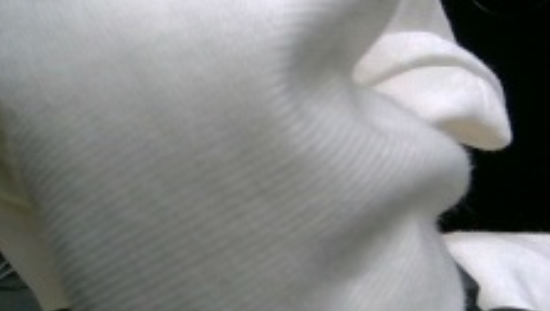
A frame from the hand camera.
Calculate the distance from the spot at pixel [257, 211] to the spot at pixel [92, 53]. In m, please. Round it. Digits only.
0.02
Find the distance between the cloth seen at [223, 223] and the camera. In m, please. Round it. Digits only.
0.06
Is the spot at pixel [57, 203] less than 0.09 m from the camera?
Yep.
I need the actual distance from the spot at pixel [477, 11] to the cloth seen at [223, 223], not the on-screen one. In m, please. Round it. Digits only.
1.50
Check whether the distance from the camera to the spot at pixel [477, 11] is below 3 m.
Yep.
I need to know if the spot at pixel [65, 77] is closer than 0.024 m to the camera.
Nope.
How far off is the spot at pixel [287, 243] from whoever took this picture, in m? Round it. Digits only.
0.06
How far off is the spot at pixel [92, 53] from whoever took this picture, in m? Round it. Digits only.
0.05
